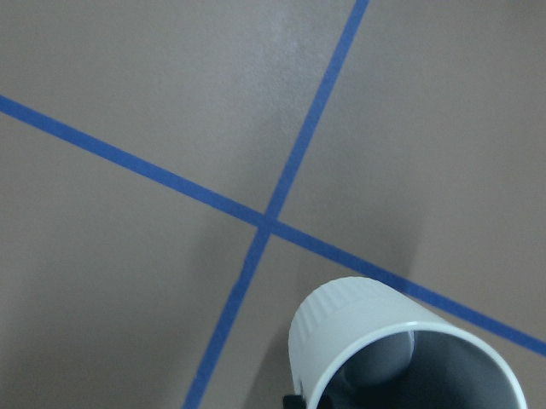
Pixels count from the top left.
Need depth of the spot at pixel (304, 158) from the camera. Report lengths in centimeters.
Its depth is about 28.9 cm.

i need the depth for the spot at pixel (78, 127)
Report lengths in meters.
The camera is 0.263 m from the spot at pixel (78, 127).

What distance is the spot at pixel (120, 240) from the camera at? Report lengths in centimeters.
Around 25.7 cm.

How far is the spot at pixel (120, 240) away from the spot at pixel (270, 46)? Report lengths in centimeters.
17.8 cm

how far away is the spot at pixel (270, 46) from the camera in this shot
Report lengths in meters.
The camera is 0.297 m from the spot at pixel (270, 46).

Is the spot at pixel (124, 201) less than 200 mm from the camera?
no

